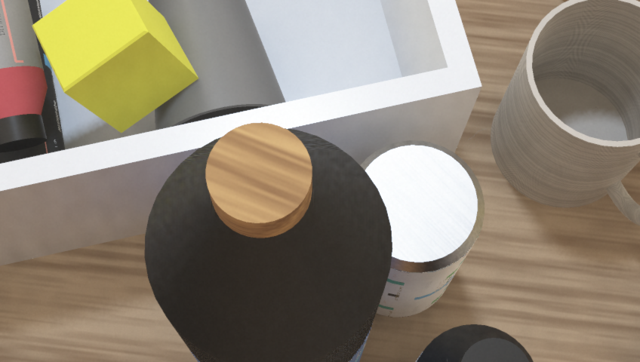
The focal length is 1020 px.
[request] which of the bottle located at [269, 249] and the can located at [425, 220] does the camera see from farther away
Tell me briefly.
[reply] The can, it's more distant.
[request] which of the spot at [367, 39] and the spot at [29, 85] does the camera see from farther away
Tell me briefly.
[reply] The spot at [367, 39], it's more distant.
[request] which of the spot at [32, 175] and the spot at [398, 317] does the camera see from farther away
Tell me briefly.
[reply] The spot at [398, 317], it's more distant.
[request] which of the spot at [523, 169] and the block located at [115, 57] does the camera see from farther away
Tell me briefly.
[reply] The spot at [523, 169], it's more distant.
